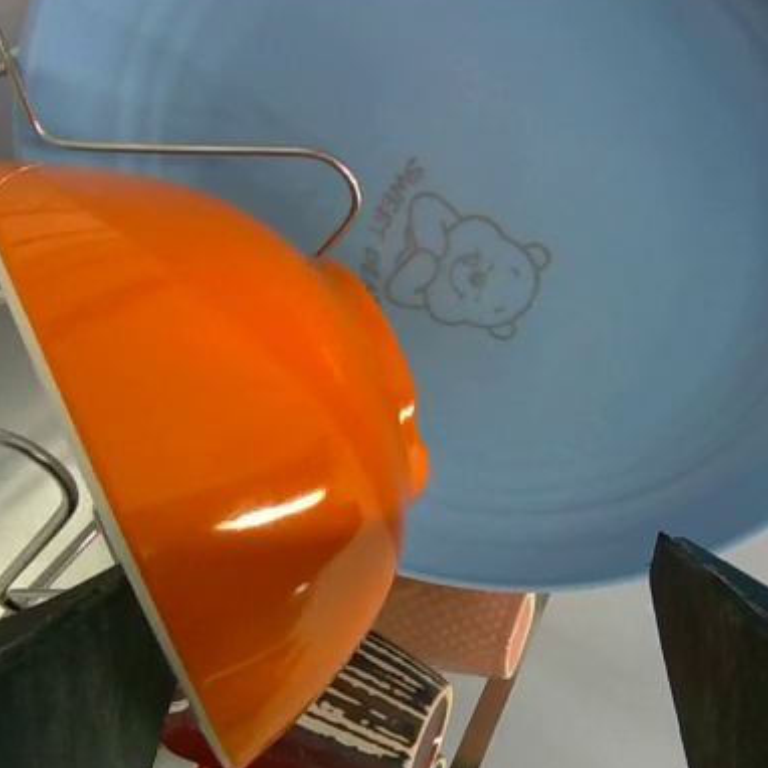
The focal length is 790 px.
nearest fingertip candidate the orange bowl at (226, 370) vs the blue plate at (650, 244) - The orange bowl
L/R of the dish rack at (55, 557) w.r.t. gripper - Left
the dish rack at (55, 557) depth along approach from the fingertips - 5.0cm
